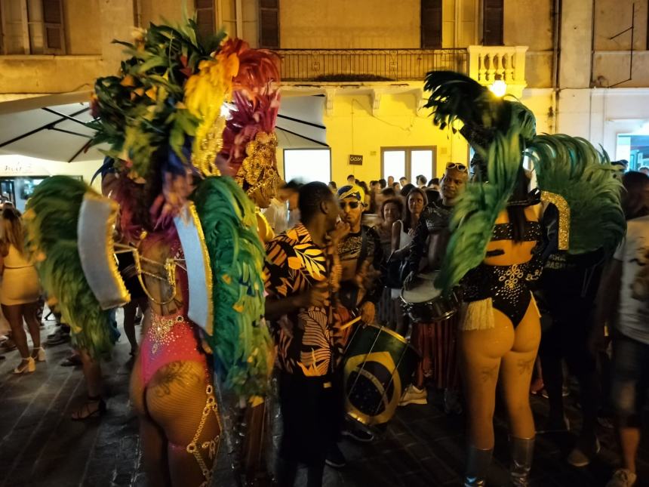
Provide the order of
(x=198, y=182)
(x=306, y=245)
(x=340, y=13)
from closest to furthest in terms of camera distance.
(x=198, y=182), (x=306, y=245), (x=340, y=13)

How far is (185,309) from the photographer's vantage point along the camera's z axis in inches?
80.7

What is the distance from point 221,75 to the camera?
205cm

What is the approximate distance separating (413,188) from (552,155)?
92.9 inches

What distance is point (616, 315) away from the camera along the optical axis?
3137 mm

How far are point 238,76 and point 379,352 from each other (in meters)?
1.72

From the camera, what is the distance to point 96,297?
210 centimetres

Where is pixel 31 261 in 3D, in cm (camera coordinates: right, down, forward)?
(-127, 8, 214)

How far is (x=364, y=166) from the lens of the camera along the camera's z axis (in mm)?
14781

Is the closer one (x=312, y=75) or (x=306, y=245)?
(x=306, y=245)

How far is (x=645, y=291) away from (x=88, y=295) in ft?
9.90

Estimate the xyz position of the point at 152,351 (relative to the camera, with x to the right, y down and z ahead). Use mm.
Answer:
(-714, 447, 2049)

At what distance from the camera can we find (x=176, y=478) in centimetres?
204

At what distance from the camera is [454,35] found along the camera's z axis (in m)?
14.4

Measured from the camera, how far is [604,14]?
14352 mm

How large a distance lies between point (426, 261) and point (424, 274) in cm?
13

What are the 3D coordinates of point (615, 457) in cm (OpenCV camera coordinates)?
(214, 157, 364)

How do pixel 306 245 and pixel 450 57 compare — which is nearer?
pixel 306 245

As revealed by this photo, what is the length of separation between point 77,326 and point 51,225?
17.6 inches

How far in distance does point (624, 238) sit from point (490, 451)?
61.2 inches

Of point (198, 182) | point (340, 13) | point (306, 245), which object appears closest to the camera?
point (198, 182)

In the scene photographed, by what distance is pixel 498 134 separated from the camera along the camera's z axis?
2668 mm

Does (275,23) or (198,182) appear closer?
(198,182)
